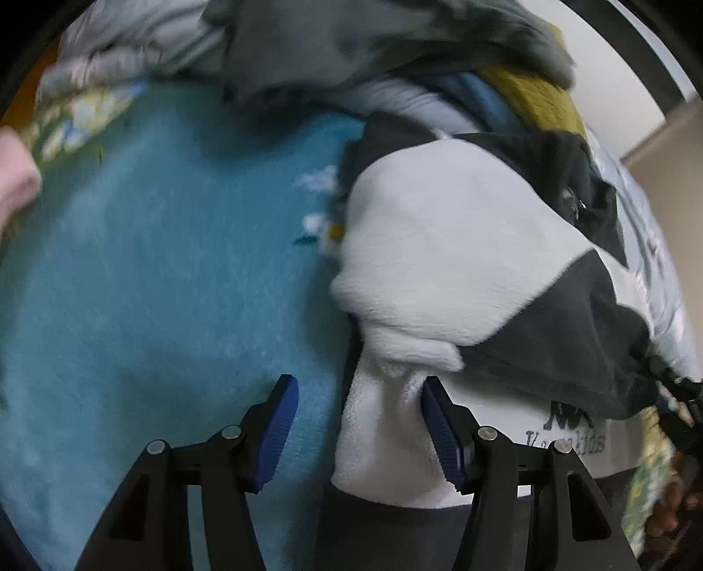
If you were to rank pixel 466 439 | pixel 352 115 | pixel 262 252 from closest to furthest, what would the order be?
pixel 466 439, pixel 262 252, pixel 352 115

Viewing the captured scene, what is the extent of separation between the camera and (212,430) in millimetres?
115

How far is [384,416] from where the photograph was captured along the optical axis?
4.57 inches

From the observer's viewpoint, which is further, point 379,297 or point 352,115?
point 352,115

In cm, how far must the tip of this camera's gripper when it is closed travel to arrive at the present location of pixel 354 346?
2.4

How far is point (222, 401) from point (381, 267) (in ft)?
0.336

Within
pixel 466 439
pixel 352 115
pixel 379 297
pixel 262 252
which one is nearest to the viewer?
pixel 466 439

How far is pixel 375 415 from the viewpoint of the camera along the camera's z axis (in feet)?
0.383

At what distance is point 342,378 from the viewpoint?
144 mm

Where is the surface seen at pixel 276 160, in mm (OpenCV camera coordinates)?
(-61, -114, 182)

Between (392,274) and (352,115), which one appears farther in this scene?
(352,115)

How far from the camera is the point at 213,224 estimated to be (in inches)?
6.05

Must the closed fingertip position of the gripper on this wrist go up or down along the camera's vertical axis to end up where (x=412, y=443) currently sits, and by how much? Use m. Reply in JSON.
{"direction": "down", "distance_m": 0.028}

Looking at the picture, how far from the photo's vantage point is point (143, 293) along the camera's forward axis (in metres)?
0.124

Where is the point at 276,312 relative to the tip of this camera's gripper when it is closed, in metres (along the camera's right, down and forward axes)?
(-0.044, -0.032, 0.016)

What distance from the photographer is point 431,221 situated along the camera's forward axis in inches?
4.62

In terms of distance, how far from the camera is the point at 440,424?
8.6 cm

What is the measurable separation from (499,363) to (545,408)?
7.7cm

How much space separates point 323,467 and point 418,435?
55 millimetres

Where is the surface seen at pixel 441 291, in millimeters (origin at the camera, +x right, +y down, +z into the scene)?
(35, -6, 105)

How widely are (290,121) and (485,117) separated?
18.4cm

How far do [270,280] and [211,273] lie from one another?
0.118 feet

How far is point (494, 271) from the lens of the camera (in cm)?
10.8

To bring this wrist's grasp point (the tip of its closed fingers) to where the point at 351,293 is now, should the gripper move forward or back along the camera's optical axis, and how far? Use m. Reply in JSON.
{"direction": "back", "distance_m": 0.023}

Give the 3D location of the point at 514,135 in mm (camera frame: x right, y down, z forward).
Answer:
(155, -166, 189)

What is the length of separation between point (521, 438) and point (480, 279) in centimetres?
10.2
